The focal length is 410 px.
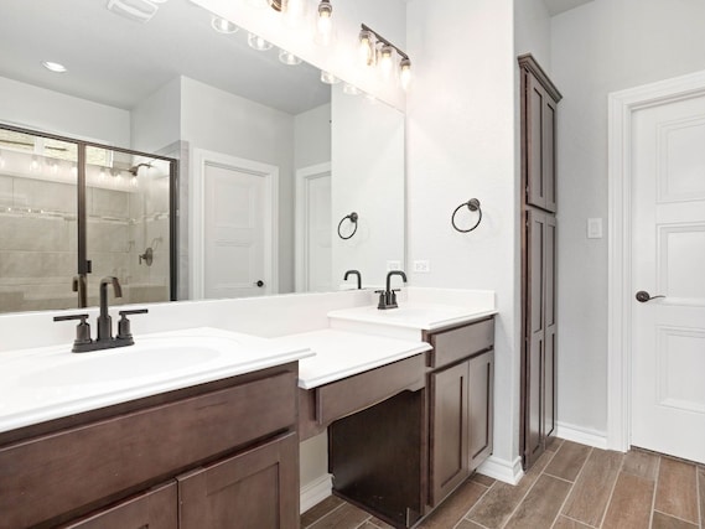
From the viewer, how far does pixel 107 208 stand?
1216 mm

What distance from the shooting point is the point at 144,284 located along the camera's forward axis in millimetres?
1307

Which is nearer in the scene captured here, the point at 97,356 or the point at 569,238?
the point at 97,356

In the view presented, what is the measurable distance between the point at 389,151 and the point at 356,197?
1.34ft

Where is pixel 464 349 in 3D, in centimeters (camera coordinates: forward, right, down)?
(184, 50, 39)

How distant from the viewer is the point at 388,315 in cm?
200

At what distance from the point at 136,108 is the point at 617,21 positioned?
8.73 feet

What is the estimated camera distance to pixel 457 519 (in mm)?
1733

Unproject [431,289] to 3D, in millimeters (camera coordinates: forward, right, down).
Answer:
(2311, 449, 141)

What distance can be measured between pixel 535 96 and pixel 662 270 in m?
1.21

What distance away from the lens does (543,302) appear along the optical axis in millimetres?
2316

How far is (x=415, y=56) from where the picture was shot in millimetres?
2396

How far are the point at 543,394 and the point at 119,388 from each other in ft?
7.36

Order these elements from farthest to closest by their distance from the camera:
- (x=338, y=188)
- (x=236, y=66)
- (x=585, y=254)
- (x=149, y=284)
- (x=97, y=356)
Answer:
1. (x=585, y=254)
2. (x=338, y=188)
3. (x=236, y=66)
4. (x=149, y=284)
5. (x=97, y=356)

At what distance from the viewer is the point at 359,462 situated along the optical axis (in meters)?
1.82

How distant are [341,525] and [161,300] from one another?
120 cm

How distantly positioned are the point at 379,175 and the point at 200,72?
111 centimetres

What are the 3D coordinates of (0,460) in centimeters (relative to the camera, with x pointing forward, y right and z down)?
(63, -55, 30)

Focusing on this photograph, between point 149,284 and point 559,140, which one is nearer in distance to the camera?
point 149,284

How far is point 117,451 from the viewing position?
744 millimetres

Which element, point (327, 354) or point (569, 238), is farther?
point (569, 238)

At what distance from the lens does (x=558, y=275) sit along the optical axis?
2.59 metres

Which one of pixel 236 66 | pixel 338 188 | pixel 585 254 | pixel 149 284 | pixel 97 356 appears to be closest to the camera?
pixel 97 356
